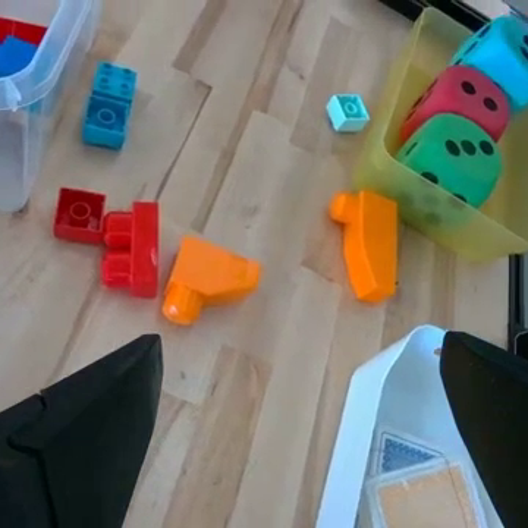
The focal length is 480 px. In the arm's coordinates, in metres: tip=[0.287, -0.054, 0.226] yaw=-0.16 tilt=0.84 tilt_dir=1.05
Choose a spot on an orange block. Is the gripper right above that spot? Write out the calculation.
Orange block: at (364, 211)
Where the gripper would land: (144, 437)
Gap right in the image ≈ 0.169 m
Gap up in the image ≈ 0.191 m
Image right, in the arm's axes = (cos(yaw), sin(yaw)) = (cos(-0.16), sin(-0.16)) = (0.987, -0.159)
Image up, in the arm's axes = (-sin(yaw), cos(yaw)) = (0.159, 0.987)
Move = gap right * image right + gap up * image up = 0.169 * (0.987, -0.159) + 0.191 * (0.159, 0.987) = (0.197, 0.162) m
Goal = tip + move = (0.287, -0.054) + (0.197, 0.162) = (0.484, 0.108) m
Length of the move = sqrt(0.197^2 + 0.162^2) = 0.255 m
Lined up (within 0.02 m)? 0.255 >= 0.02, so no
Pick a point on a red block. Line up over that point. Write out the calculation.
Red block: at (129, 261)
Where the gripper would land: (144, 437)
Gap right in the image ≈ -0.025 m
Gap up in the image ≈ 0.112 m
Image right, in the arm's axes = (cos(yaw), sin(yaw)) = (cos(-0.16), sin(-0.16)) = (0.987, -0.159)
Image up, in the arm's axes = (-sin(yaw), cos(yaw)) = (0.159, 0.987)
Move = gap right * image right + gap up * image up = -0.025 * (0.987, -0.159) + 0.112 * (0.159, 0.987) = (-0.007, 0.115) m
Goal = tip + move = (0.287, -0.054) + (-0.007, 0.115) = (0.280, 0.061) m
Length of the move = sqrt((-0.007)^2 + 0.115^2) = 0.115 m
Lined up already (within 0.02 m)? 0.115 >= 0.02, so no
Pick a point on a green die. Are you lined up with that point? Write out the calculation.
Green die: at (449, 153)
Where the gripper would land: (144, 437)
Gap right in the image ≈ 0.229 m
Gap up in the image ≈ 0.238 m
Image right, in the arm's axes = (cos(yaw), sin(yaw)) = (cos(-0.16), sin(-0.16)) = (0.987, -0.159)
Image up, in the arm's axes = (-sin(yaw), cos(yaw)) = (0.159, 0.987)
Move = gap right * image right + gap up * image up = 0.229 * (0.987, -0.159) + 0.238 * (0.159, 0.987) = (0.264, 0.198) m
Goal = tip + move = (0.287, -0.054) + (0.264, 0.198) = (0.551, 0.144) m
Length of the move = sqrt(0.264^2 + 0.198^2) = 0.330 m
Lined up (within 0.02 m)? 0.330 >= 0.02, so no
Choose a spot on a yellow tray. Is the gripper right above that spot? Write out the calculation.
Yellow tray: at (495, 232)
Where the gripper would land: (144, 437)
Gap right in the image ≈ 0.295 m
Gap up in the image ≈ 0.184 m
Image right, in the arm's axes = (cos(yaw), sin(yaw)) = (cos(-0.16), sin(-0.16)) = (0.987, -0.159)
Image up, in the arm's axes = (-sin(yaw), cos(yaw)) = (0.159, 0.987)
Move = gap right * image right + gap up * image up = 0.295 * (0.987, -0.159) + 0.184 * (0.159, 0.987) = (0.320, 0.135) m
Goal = tip + move = (0.287, -0.054) + (0.320, 0.135) = (0.607, 0.081) m
Length of the move = sqrt(0.320^2 + 0.135^2) = 0.347 m
Lined up (within 0.02 m)? 0.347 >= 0.02, so no
